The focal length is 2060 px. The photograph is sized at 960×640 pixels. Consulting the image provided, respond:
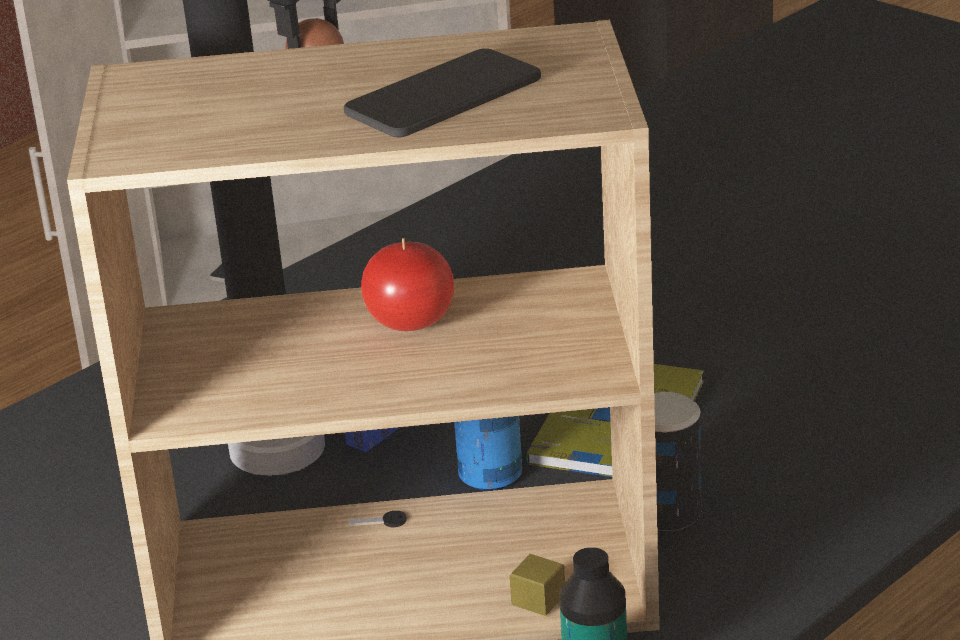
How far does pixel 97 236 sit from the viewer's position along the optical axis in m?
1.64

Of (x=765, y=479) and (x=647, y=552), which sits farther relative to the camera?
(x=765, y=479)

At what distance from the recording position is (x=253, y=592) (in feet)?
6.29

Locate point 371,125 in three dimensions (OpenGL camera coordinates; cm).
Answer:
(-8.6, 15.4, -163.3)

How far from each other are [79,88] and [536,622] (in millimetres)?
1697

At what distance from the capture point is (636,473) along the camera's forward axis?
1814 mm

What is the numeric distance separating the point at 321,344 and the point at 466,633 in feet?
0.95

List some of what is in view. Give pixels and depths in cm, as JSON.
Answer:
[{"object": "block", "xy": [537, 584], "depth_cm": 184.6}, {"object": "can", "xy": [677, 461], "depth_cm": 193.4}]

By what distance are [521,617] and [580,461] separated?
249 mm

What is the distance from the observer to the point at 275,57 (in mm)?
1771

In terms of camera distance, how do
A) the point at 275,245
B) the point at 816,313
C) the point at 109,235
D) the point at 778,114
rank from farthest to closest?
1. the point at 778,114
2. the point at 816,313
3. the point at 275,245
4. the point at 109,235

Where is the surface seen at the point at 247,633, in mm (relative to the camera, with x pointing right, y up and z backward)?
(-210, -283, -1866)

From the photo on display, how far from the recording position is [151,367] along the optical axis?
1809 millimetres

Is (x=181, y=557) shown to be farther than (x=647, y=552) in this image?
Yes

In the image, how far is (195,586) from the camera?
1931 millimetres

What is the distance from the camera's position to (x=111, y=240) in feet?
5.64

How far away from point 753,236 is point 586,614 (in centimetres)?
85.1

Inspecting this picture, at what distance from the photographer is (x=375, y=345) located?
5.964ft
